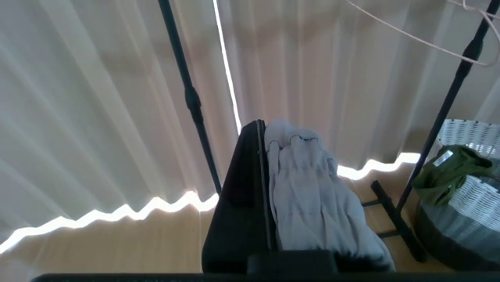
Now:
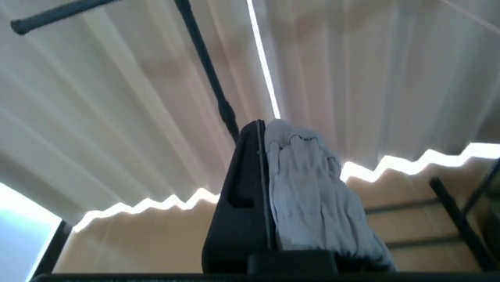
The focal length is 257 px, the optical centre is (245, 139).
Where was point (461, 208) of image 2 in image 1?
[396, 206]
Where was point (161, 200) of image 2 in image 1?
[110, 211]
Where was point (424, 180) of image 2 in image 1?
[366, 184]
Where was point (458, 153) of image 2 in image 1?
[393, 162]
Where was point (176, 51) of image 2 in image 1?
[141, 47]
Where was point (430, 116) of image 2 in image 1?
[370, 125]
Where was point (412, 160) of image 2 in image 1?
[357, 168]
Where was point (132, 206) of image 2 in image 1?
[75, 219]
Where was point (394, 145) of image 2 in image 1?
[341, 151]
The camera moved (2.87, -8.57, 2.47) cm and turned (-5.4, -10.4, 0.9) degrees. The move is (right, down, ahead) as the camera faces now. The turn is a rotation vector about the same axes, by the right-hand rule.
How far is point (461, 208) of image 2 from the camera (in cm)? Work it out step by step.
In image 1: (396, 206)
Lens distortion: small
With the camera's turn undone = (396, 206) rotated by (5.4, 10.4, -0.9) degrees = (464, 185)
Parallax in y = 185 − 208 = -23 px
Pixels from centre = 185 − 139 = 46 px
Depth = (focal length × move down − pixels from centre × move ahead) / parallax = (257 × (-8.57) − 46 × 2.47) / (-23) = (-2202.49 − 113.62) / (-23) = -2316.11 / (-23) = 100.7 cm
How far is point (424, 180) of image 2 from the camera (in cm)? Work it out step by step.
In image 1: (366, 184)
Lens distortion: small
With the camera's turn undone = (366, 184) rotated by (5.4, 10.4, -0.9) degrees = (428, 160)
Parallax in y = 160 − 180 = -20 px
Pixels from centre = 160 − 139 = 21 px
Depth = (focal length × move down − pixels from centre × move ahead) / parallax = (257 × (-8.57) − 21 × 2.47) / (-20) = (-2202.49 − 51.87) / (-20) = -2254.36 / (-20) = 112.7 cm
